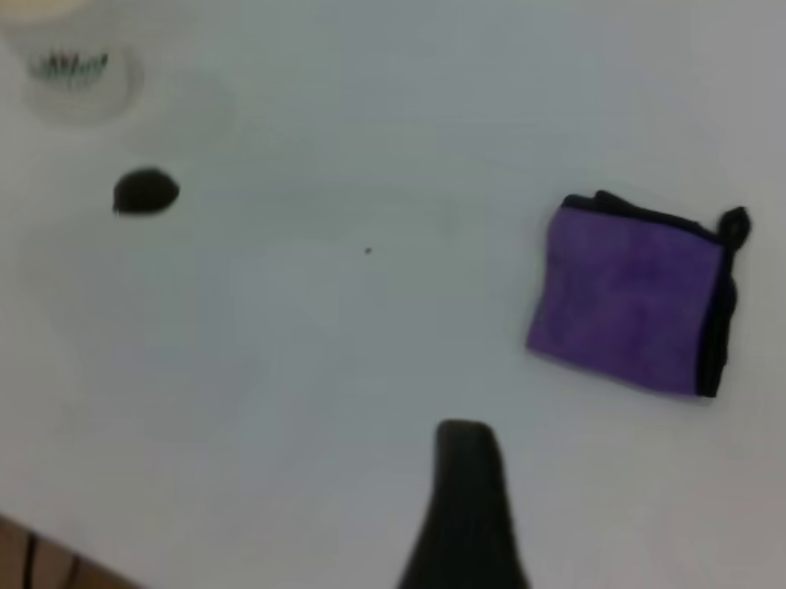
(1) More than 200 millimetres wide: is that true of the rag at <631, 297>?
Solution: Nope.
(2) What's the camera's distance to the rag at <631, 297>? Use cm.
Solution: 55.7 centimetres.
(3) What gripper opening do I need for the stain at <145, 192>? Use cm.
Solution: 4.7 centimetres.
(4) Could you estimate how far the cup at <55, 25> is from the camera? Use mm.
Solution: 592 millimetres.
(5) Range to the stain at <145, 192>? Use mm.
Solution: 644 millimetres.
